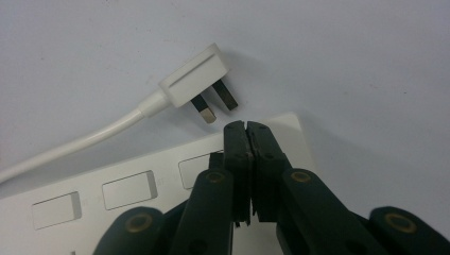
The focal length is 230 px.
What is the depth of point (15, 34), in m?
0.17
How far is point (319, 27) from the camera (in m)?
0.13
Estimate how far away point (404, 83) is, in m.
0.12
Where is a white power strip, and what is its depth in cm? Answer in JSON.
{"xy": [56, 219], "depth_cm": 12.3}
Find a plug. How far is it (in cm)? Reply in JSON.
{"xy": [198, 75], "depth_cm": 10.9}
